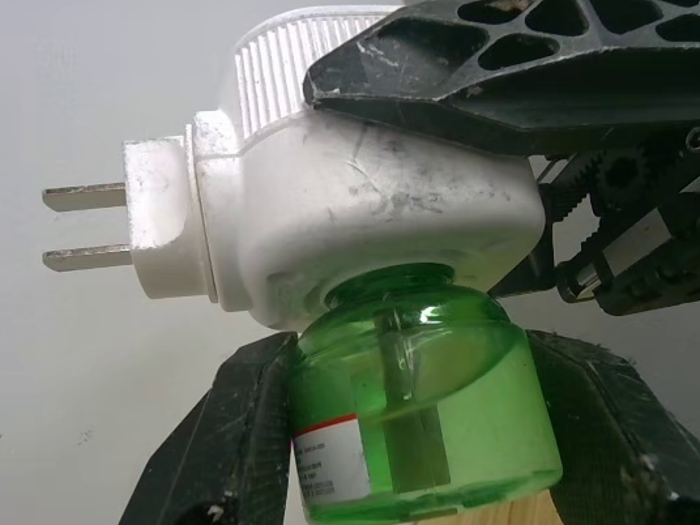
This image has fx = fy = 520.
Q1. Give me the width of the green liquid bottle, please. Give it in centimetres.
A1. about 3.9 centimeters

Q2. distance camera the green liquid bottle
Give it in centimetres.
A2. about 7.2 centimeters

